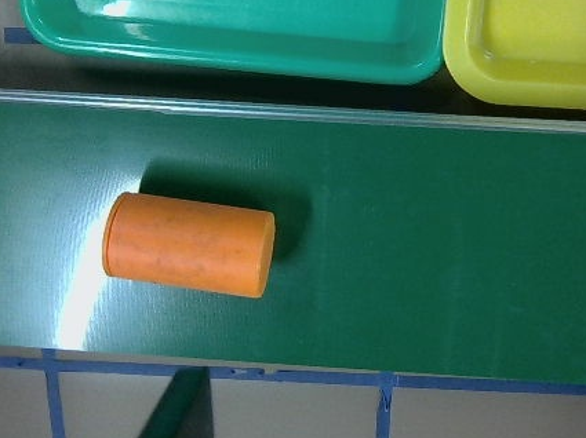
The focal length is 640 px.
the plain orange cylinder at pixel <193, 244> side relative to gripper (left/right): left
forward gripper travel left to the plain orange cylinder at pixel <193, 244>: 16 centimetres
